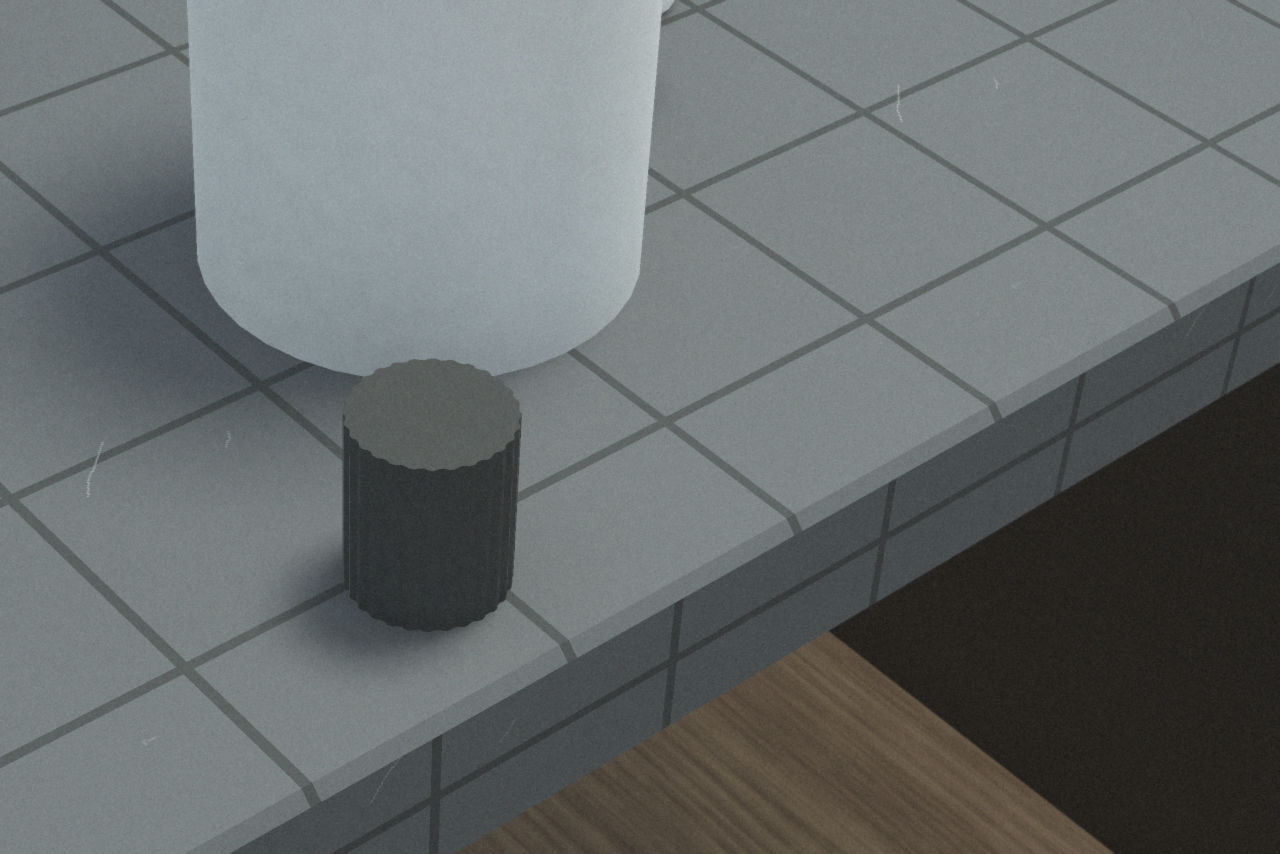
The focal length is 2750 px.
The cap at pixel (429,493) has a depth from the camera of 36.9 cm.
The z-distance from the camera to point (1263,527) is 114.5 cm.
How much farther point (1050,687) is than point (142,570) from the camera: 90.1 cm.
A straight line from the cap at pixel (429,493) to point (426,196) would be 5.7 cm long.
